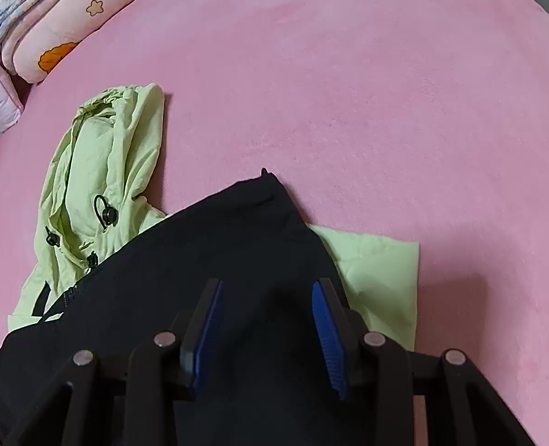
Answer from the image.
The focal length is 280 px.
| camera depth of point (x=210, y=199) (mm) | 225 |
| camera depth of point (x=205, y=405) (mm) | 163 |
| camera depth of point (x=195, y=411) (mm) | 163 |
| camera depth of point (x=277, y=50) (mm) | 278 |
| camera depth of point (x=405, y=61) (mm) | 218 |
